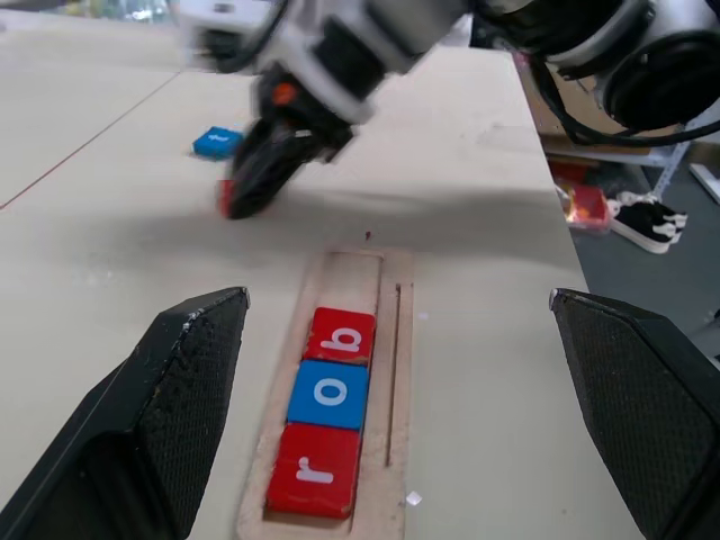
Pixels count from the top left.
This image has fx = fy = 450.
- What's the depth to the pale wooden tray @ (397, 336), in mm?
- 221 mm
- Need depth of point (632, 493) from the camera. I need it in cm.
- 7.3 cm
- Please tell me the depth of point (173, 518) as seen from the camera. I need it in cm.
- 6.6 cm
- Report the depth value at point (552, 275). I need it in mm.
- 266 mm
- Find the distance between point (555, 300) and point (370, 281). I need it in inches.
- 6.1 in
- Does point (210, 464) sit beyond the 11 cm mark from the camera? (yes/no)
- no
